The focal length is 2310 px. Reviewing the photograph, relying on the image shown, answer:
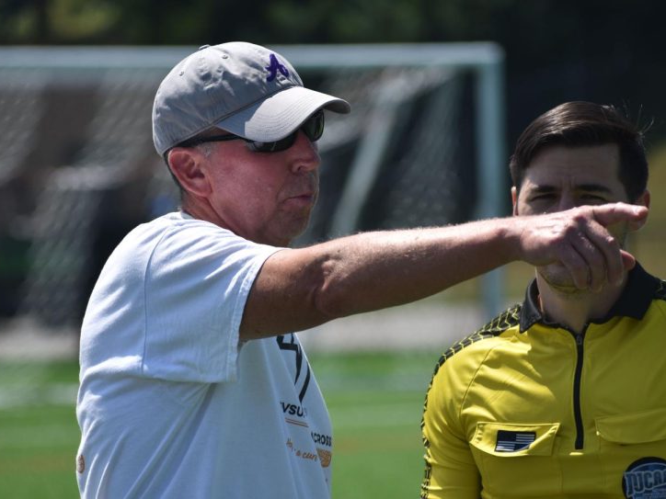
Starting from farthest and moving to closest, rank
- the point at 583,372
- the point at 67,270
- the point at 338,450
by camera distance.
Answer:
the point at 67,270 > the point at 338,450 > the point at 583,372

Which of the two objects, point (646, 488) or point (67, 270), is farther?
point (67, 270)

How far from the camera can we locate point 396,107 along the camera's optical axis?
107 ft

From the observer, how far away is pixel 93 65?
2490 centimetres

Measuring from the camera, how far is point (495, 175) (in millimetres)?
25764

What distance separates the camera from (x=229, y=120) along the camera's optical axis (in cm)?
524

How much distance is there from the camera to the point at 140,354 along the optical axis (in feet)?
16.0

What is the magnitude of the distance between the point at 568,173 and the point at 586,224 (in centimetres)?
215

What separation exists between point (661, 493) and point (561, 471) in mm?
312

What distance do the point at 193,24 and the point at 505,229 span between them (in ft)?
177

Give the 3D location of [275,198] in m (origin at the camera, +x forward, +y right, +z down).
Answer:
(5.33, -0.13, -0.12)

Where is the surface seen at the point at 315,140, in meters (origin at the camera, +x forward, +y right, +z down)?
(5.57, -0.04, -0.26)

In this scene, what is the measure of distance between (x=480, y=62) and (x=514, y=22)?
109ft

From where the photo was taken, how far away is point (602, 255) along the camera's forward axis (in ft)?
12.6

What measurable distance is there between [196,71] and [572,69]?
51.8 m

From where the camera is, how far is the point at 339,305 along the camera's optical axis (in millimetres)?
4430

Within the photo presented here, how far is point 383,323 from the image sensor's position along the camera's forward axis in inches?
1448

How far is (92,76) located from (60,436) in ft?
20.4

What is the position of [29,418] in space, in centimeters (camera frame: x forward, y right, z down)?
(2487, -327, 182)

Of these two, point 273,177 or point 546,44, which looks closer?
point 273,177

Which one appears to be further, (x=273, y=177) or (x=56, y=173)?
(x=56, y=173)

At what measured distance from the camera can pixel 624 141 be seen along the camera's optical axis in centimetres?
613

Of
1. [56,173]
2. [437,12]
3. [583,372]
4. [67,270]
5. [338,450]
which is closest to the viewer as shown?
[583,372]
